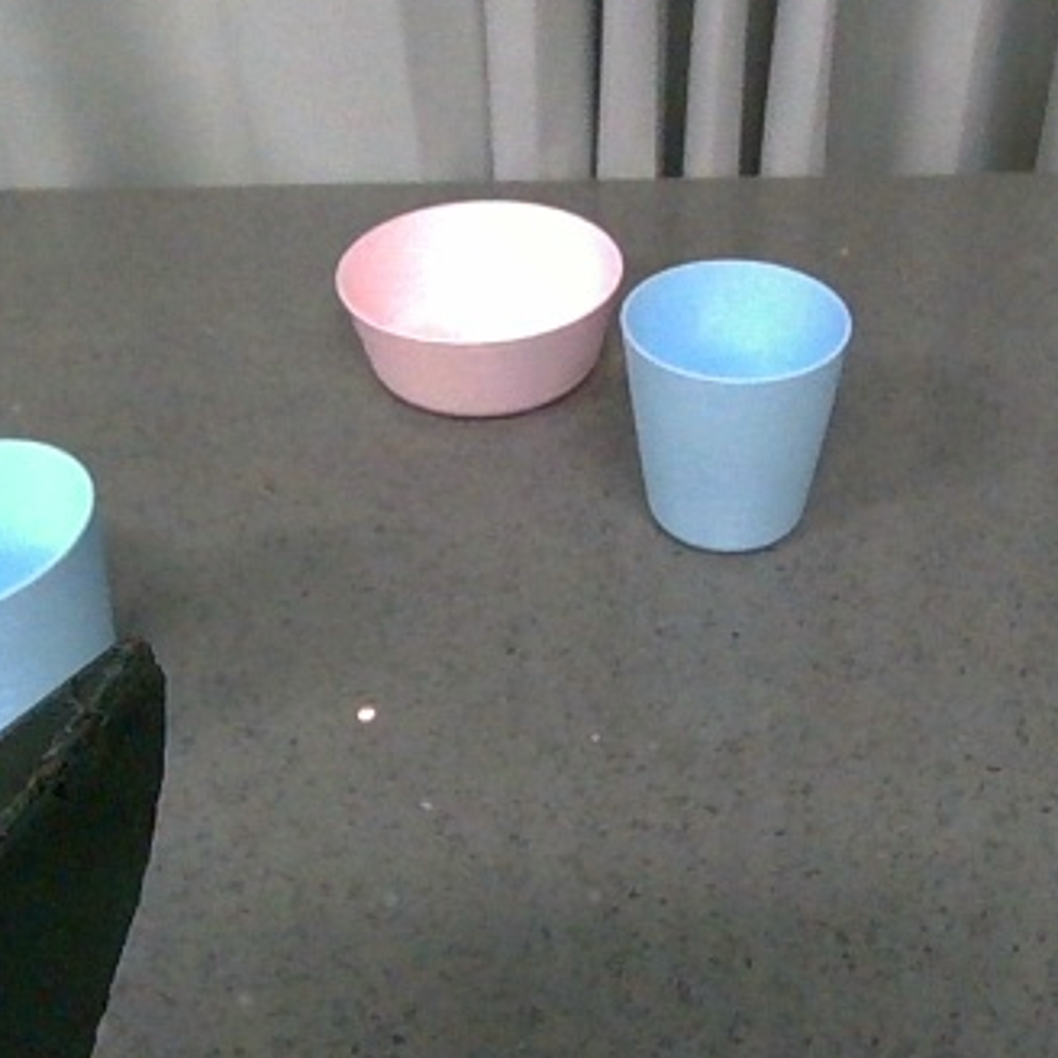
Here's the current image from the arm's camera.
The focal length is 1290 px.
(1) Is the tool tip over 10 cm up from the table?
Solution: Yes
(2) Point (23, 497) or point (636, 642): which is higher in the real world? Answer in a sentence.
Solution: Point (23, 497) is higher.
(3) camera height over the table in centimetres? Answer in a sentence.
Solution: It's 30.1 cm up.
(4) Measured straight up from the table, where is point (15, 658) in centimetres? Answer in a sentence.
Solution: It's 5.6 cm up.
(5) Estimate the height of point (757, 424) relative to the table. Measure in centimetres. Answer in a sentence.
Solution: It's 6.3 cm up.
